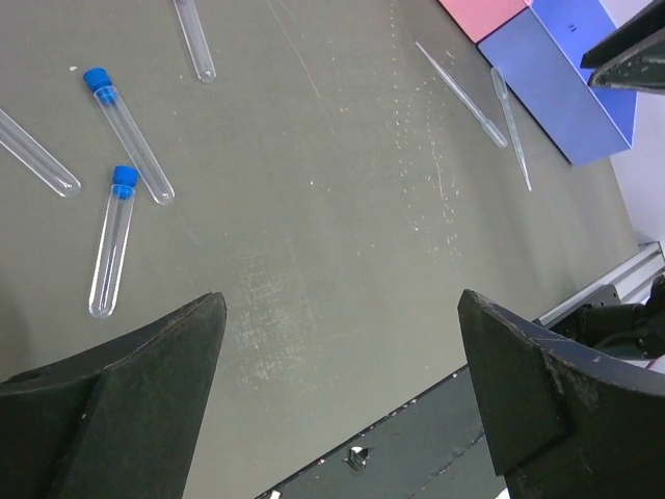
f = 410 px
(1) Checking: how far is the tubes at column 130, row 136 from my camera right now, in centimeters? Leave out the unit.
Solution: 25.0
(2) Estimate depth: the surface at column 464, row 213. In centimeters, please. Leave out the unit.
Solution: 41.4
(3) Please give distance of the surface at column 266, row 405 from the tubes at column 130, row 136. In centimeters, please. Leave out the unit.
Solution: 19.2
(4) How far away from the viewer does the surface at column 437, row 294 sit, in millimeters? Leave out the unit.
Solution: 372
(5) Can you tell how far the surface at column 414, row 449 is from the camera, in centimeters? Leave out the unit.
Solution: 32.2
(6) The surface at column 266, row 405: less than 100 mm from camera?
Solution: Nope
